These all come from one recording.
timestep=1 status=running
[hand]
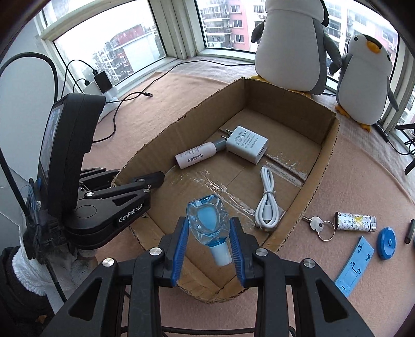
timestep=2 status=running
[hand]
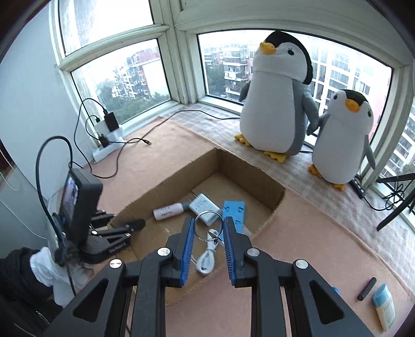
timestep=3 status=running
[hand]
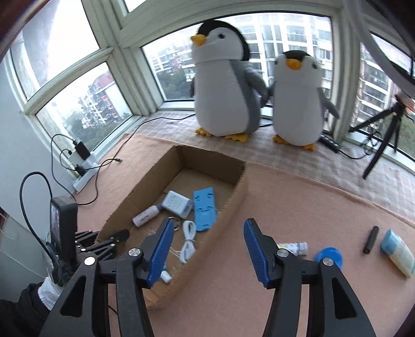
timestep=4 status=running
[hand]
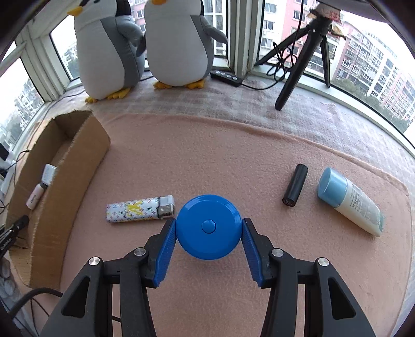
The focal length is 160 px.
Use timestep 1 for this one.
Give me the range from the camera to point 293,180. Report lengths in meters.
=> 0.19 m
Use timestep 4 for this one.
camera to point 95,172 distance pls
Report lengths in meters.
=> 0.19 m
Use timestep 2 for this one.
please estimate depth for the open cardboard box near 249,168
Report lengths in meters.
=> 0.28 m
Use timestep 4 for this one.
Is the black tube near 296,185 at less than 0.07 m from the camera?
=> no
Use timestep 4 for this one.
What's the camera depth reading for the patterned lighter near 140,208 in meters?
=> 0.16 m
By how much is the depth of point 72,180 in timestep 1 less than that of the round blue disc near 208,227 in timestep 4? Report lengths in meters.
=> 0.04 m
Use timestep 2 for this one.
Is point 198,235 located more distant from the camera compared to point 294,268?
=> yes
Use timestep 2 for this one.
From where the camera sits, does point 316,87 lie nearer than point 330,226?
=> no
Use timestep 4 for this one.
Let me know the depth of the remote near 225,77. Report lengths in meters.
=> 0.27 m
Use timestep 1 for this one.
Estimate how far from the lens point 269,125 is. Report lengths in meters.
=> 0.24 m
